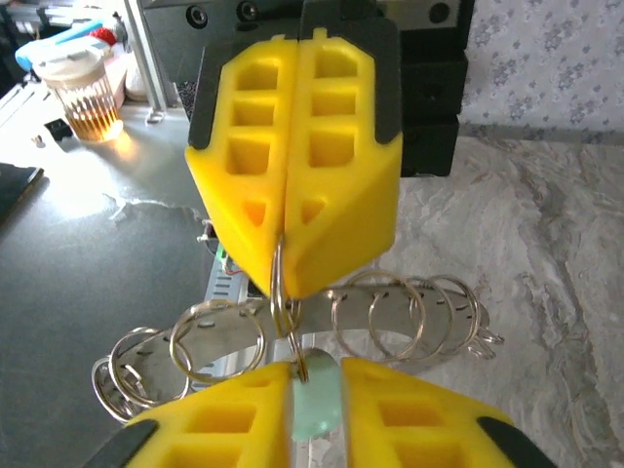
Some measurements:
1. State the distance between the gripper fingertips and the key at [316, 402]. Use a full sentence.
The distance from the fingertips to the key at [316, 402] is 0.007 m.
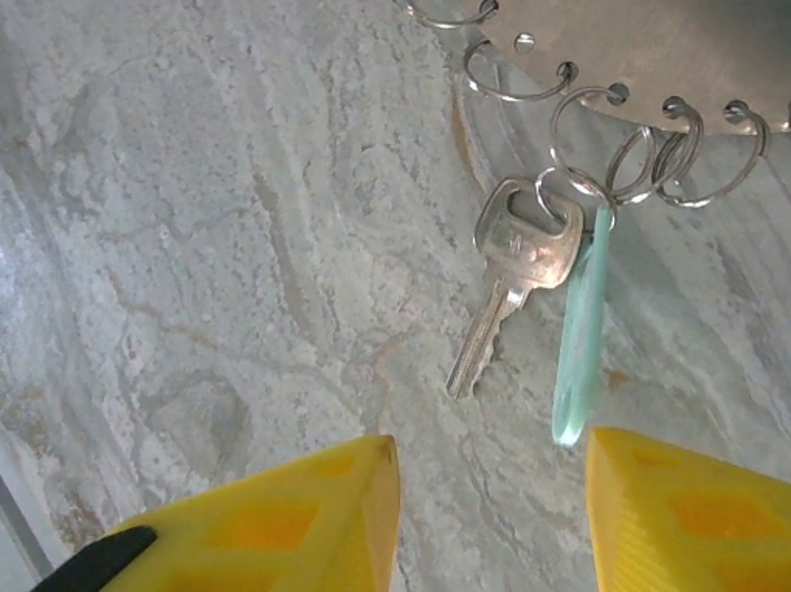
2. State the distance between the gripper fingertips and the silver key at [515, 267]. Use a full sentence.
The distance from the fingertips to the silver key at [515, 267] is 0.051 m.
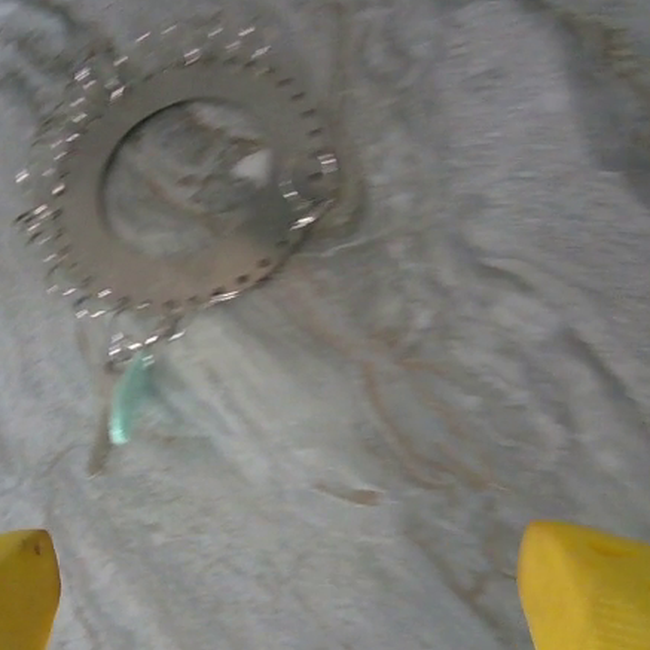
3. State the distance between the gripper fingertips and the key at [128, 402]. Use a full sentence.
The distance from the fingertips to the key at [128, 402] is 0.168 m.
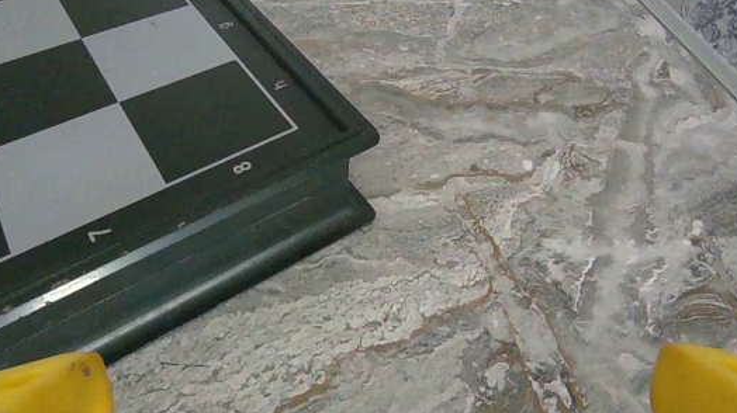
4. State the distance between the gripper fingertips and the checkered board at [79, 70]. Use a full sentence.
The distance from the fingertips to the checkered board at [79, 70] is 0.146 m.
